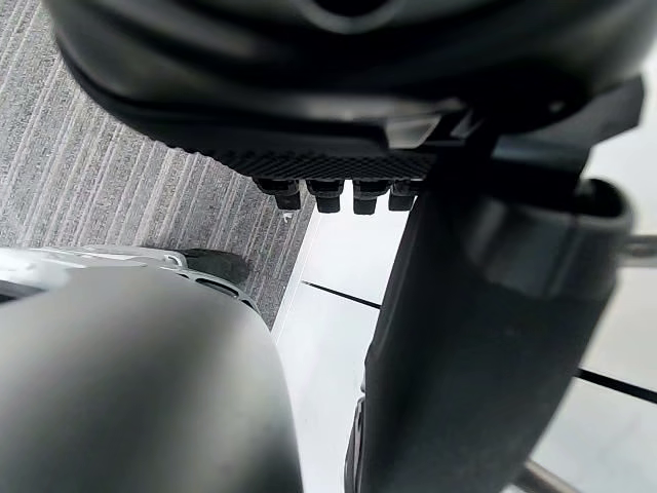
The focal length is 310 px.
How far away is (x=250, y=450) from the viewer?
135 mm

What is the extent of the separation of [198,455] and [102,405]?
2.9cm

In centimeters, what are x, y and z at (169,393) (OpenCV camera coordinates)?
(-5.4, 4.1, 9.5)

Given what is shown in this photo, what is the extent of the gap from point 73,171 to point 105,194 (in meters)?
0.06

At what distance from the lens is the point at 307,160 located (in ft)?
0.21

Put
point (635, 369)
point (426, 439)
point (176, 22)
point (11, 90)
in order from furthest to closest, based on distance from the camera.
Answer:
1. point (11, 90)
2. point (635, 369)
3. point (426, 439)
4. point (176, 22)

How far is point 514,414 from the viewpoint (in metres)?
0.06

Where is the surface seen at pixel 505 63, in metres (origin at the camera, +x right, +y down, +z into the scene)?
(0.022, -0.027, 0.041)

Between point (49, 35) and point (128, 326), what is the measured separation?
2.261ft

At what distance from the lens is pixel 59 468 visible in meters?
0.08

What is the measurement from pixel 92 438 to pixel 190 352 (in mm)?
40

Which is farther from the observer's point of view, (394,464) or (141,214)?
(141,214)

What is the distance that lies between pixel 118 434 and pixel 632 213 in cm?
15.5

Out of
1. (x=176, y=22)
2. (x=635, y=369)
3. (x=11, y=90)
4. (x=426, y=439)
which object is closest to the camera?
(x=176, y=22)

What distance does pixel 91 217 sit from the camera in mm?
516

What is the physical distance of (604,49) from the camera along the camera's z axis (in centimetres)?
4.3

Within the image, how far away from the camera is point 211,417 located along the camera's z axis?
0.11 meters

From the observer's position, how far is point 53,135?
0.49 metres

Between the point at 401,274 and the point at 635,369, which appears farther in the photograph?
the point at 635,369

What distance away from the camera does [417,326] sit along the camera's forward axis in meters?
0.06

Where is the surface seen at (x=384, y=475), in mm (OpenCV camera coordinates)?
(9, 45, 64)

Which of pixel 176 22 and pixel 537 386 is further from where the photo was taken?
pixel 537 386

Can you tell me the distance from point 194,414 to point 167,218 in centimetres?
54.5
